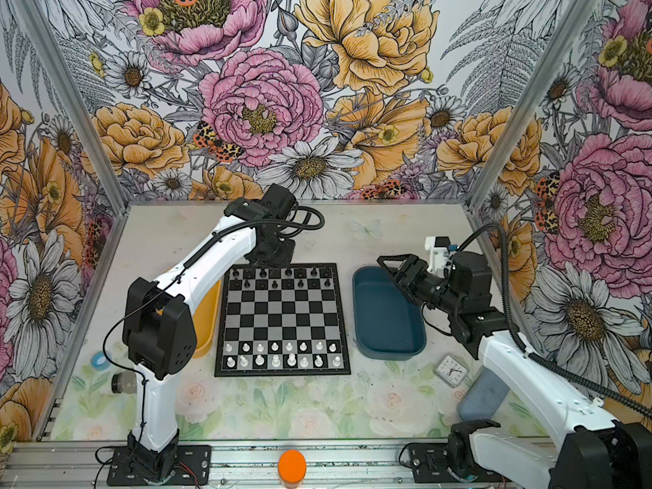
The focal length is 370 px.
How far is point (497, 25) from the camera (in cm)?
86.1
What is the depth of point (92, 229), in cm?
110.6
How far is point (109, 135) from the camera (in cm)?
107.5
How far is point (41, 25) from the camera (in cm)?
82.4
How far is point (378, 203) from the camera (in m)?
1.28
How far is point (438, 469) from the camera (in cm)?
74.6
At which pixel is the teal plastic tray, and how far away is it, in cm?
(389, 325), 93.2 cm
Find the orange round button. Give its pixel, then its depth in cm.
(292, 465), 67.0 cm
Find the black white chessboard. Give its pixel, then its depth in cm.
(280, 319), 94.7 cm
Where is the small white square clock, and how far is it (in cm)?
(450, 369), 86.3 cm
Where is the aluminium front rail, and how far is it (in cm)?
(37, 466), 76.9 cm
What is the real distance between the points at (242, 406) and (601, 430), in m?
0.63
